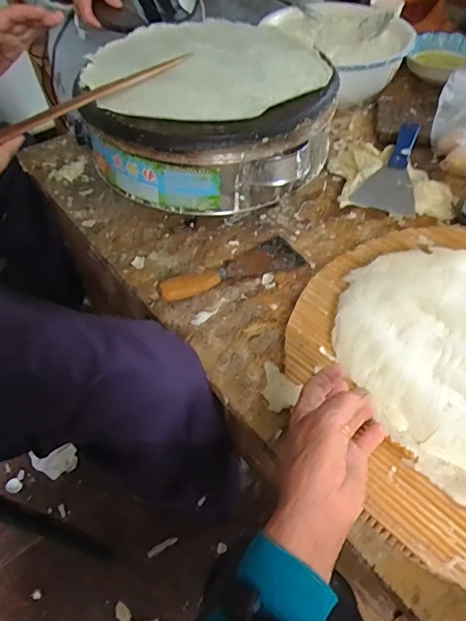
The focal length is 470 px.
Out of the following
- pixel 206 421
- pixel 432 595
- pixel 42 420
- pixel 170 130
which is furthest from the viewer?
pixel 170 130

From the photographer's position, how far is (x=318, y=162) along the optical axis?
0.72 meters

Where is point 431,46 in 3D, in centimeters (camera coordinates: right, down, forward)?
(43.9, -58.4, 103.7)

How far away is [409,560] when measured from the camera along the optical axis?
393 mm

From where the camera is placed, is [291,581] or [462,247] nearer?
[291,581]

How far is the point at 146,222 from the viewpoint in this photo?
702mm

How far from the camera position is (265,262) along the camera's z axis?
0.64 m

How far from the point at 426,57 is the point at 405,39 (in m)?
0.17

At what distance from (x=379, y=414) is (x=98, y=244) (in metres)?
0.45

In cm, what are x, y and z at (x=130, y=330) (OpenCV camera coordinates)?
(-10.5, 2.0, 47.9)

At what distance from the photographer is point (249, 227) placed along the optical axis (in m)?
0.69

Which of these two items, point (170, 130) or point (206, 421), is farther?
point (170, 130)

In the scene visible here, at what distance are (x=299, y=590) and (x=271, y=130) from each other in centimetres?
50.5

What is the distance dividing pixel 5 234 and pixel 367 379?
0.65m

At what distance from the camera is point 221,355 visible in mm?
543

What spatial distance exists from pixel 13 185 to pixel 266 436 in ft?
2.08

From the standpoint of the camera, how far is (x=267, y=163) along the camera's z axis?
622 millimetres

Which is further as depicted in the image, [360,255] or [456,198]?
[456,198]

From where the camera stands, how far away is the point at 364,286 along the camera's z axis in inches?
22.11

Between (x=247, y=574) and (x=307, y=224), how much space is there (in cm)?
49.1

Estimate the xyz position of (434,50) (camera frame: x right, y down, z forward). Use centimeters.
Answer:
(44.2, -57.1, 102.9)

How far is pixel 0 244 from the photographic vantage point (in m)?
0.82

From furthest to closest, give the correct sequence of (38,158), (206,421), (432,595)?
1. (38,158)
2. (206,421)
3. (432,595)
